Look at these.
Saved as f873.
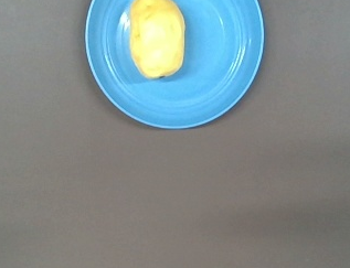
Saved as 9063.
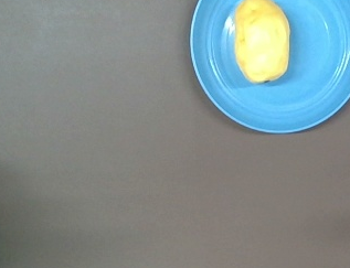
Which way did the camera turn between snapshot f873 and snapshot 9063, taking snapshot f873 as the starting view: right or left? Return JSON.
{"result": "left"}
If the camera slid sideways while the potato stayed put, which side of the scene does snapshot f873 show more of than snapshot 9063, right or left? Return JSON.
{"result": "right"}
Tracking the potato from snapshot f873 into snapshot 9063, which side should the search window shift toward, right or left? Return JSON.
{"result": "right"}
